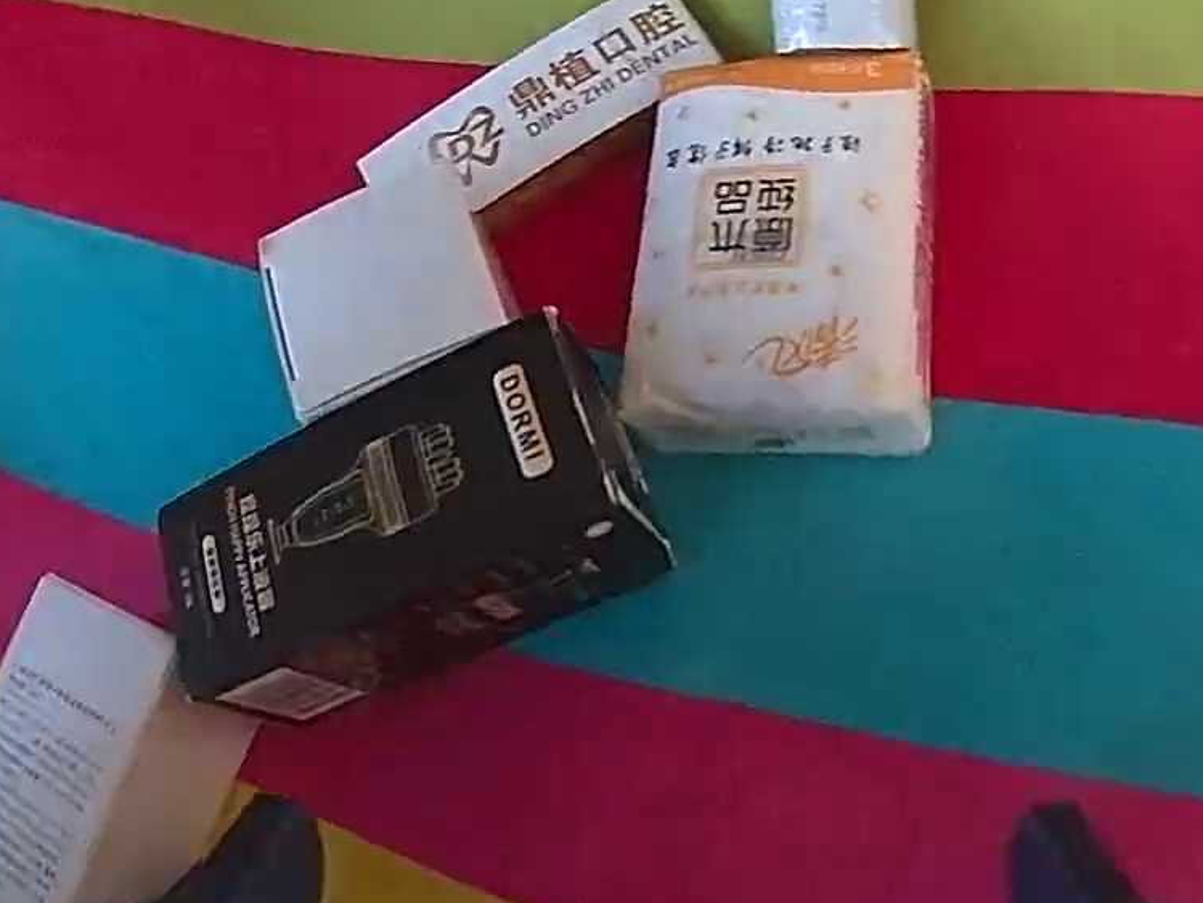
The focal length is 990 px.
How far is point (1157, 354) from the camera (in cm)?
15.3
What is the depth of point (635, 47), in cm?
19.1
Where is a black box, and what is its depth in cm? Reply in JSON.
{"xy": [415, 532], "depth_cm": 15.0}
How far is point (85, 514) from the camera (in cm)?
19.4
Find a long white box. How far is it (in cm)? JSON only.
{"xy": [45, 789], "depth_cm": 15.1}
